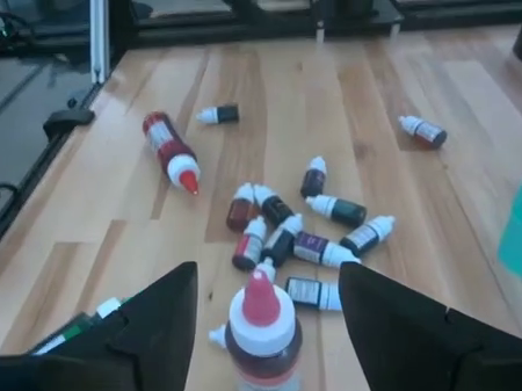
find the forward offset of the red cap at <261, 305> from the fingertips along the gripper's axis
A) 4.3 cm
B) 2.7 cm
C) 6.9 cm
B
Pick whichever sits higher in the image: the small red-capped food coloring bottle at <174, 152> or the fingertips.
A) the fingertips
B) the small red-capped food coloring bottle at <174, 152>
B
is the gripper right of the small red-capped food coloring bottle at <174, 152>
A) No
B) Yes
B
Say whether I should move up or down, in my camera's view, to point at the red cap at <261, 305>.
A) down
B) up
A
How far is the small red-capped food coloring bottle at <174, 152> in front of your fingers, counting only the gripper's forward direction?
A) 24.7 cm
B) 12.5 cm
A
